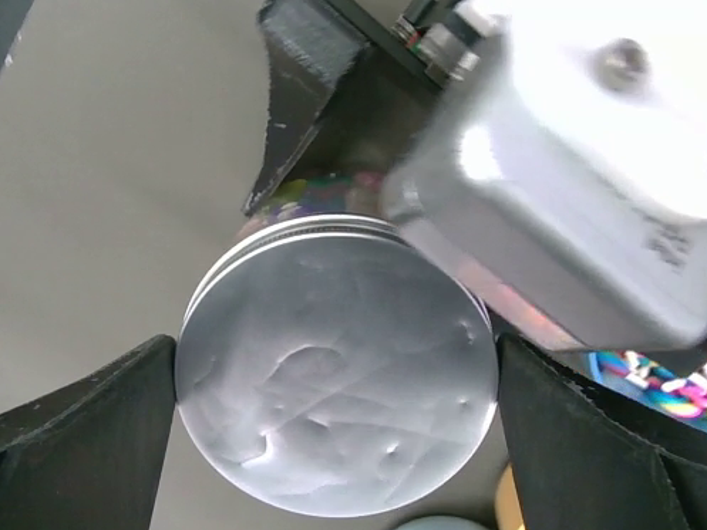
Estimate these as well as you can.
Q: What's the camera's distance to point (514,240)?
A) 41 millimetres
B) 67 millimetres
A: B)
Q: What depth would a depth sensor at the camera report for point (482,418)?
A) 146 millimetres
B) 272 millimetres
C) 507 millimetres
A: A)
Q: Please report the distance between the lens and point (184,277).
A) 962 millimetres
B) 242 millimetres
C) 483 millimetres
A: B)
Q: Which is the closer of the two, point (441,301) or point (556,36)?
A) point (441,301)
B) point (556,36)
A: B)
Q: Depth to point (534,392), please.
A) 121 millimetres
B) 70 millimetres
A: A)
